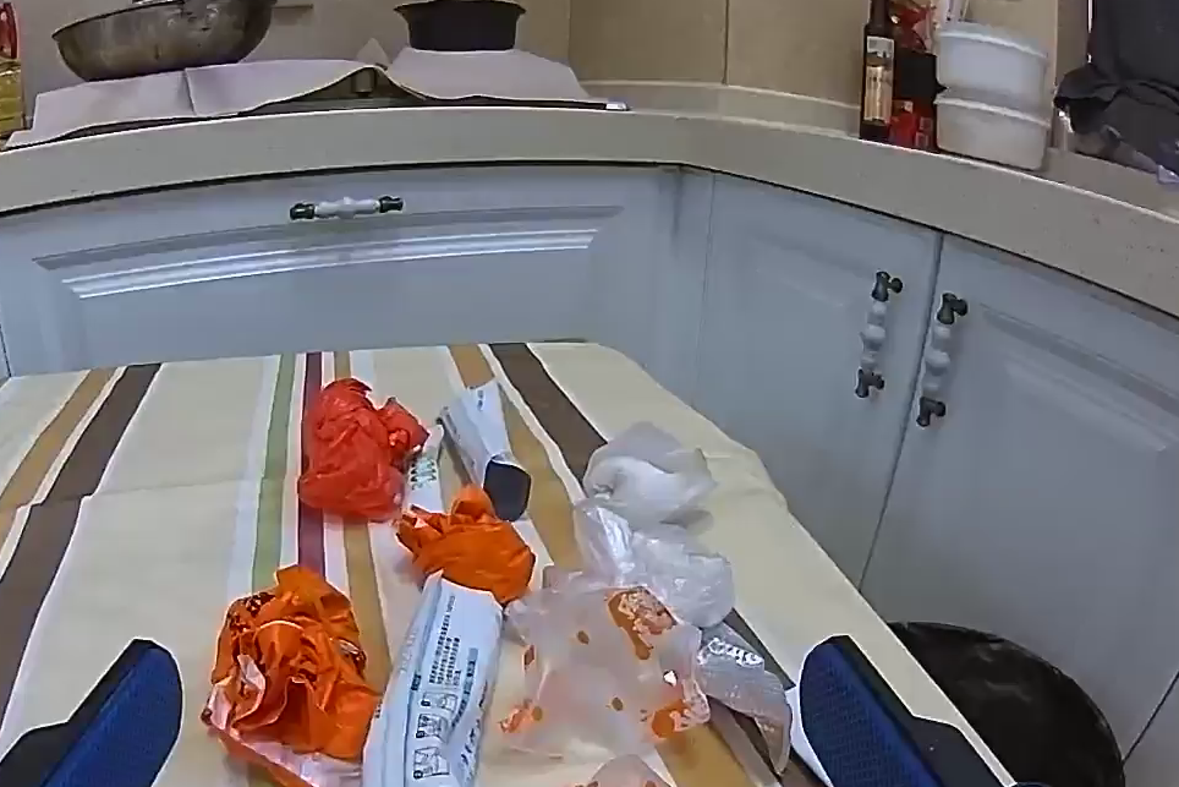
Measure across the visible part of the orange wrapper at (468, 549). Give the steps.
True size ≈ 3.2 cm
Edge pixels: (437, 574), (504, 521)
Size in the image = √((504 − 437)² + (574 − 521)²) = 85 px
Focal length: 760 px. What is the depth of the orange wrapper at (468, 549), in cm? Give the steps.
Distance from the camera = focal length × true size / size in the image = 760 × 3.2 / 85 = 28.6 cm
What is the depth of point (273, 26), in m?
1.102
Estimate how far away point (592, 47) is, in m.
1.223
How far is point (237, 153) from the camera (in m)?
0.675
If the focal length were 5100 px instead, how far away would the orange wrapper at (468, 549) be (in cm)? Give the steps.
Distance from the camera = focal length × true size / size in the image = 5100 × 3.2 / 85 = 192.0 cm
